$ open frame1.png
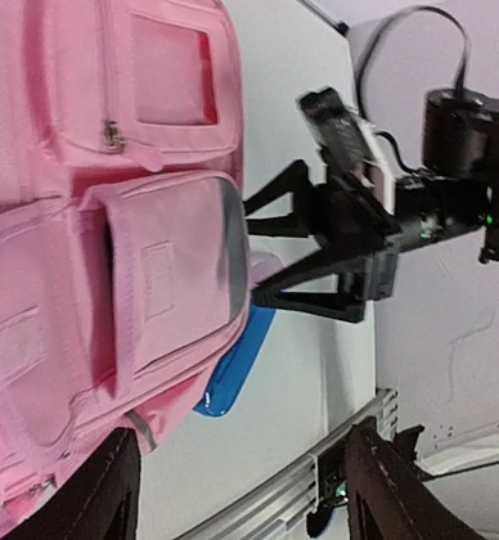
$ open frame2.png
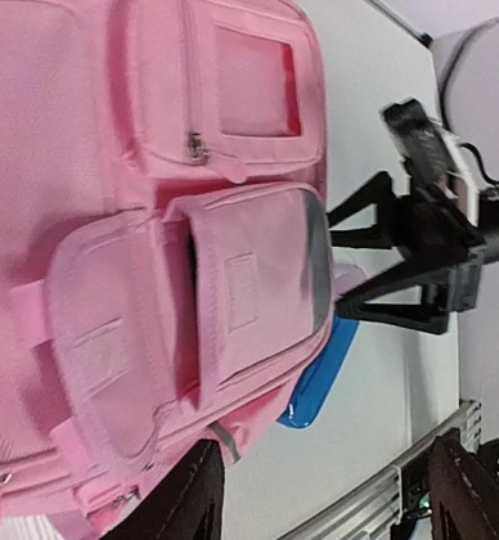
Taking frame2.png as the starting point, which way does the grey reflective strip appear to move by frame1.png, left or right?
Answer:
left
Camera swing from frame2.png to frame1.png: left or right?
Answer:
right
